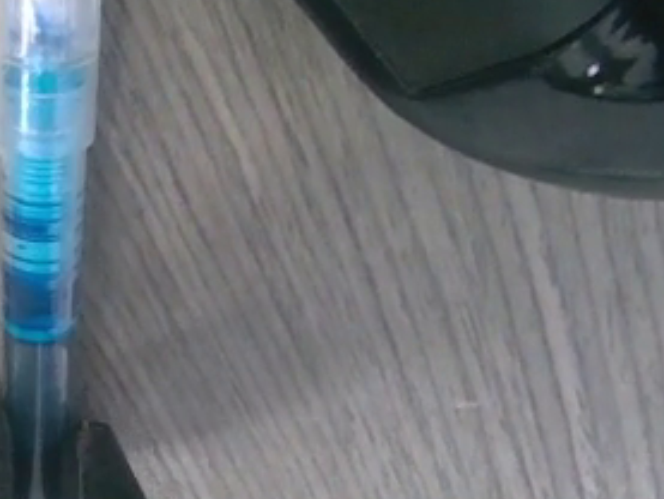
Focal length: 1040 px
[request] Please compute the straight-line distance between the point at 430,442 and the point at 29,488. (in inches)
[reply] about 2.6 in
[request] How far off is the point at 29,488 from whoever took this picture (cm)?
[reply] about 10.7 cm
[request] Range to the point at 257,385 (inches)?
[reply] about 5.7 in
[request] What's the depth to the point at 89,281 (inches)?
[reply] about 5.2 in
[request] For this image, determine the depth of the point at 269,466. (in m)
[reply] about 0.153 m
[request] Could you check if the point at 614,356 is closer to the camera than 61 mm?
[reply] no
